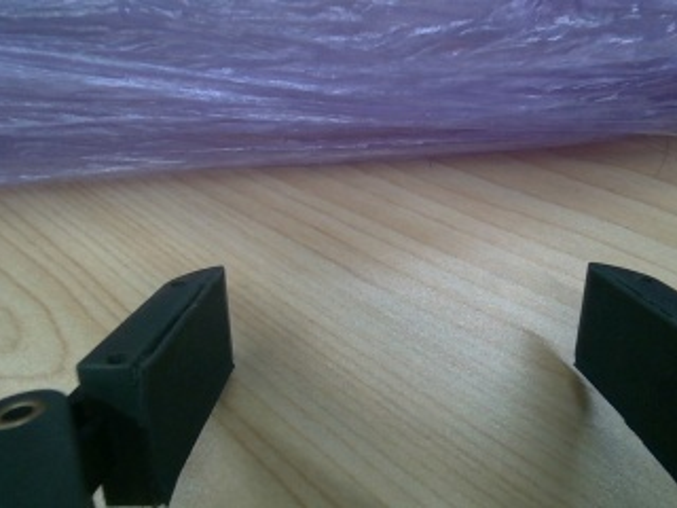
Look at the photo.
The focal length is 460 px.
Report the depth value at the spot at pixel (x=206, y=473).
3.7 in
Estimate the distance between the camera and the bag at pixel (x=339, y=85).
4.4 in
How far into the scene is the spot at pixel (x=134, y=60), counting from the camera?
4.4 in
